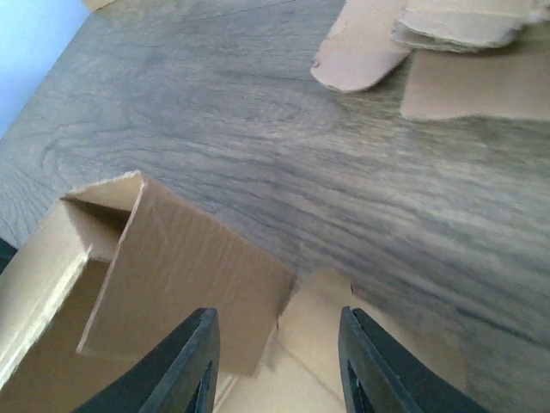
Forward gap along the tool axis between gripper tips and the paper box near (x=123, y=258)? about 0.7 cm
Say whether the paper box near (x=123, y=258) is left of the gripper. yes
